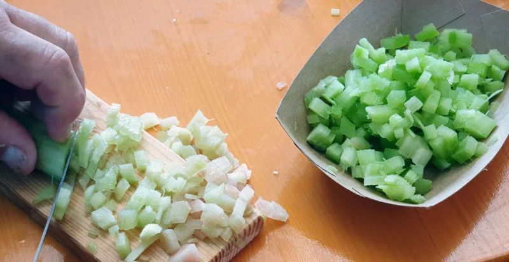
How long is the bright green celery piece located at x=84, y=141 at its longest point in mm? about 24 millimeters
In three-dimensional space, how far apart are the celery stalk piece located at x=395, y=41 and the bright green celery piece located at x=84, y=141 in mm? about 172 millimeters
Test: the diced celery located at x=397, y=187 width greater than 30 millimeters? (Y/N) N
